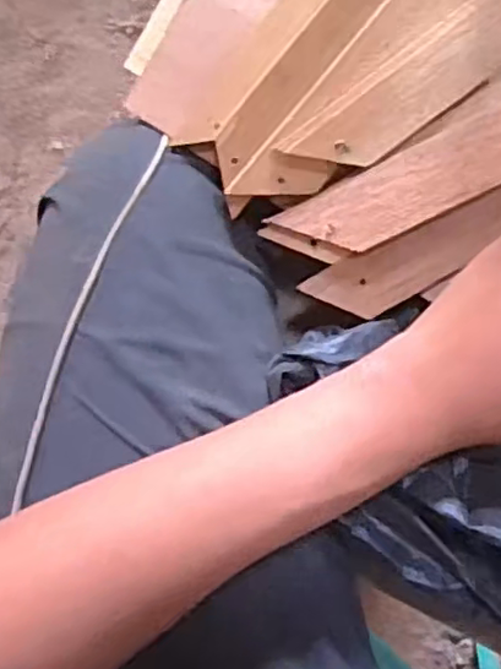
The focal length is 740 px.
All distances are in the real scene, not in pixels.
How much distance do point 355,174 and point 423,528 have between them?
7.20 inches

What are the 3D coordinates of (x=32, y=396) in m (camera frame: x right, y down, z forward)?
(-0.106, 0.030, 0.374)

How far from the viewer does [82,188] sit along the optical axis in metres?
0.385

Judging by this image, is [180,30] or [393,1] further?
[180,30]

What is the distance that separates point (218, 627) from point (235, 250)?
18.5 centimetres

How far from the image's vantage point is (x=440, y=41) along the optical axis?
0.359 metres

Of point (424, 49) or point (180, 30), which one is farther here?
point (180, 30)

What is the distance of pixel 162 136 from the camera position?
40.6cm

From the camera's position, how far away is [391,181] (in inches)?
14.66

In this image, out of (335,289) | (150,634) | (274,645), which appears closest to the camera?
(150,634)

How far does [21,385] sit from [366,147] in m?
0.210

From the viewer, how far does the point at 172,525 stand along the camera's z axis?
0.993 feet

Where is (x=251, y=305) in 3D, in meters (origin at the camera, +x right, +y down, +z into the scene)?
(0.001, -0.015, 0.388)

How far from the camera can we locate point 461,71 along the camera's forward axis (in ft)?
1.196

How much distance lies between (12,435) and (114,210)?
0.403ft

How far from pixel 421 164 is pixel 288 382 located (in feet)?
0.421

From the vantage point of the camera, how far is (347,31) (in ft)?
1.194

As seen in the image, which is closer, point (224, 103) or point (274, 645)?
point (274, 645)

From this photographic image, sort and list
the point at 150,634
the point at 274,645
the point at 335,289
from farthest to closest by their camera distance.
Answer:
the point at 335,289, the point at 274,645, the point at 150,634

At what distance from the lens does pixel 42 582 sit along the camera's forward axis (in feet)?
0.932

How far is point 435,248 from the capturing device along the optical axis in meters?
0.381

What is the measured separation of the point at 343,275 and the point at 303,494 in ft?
0.412

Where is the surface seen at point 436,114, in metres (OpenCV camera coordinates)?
(0.094, -0.111, 0.369)
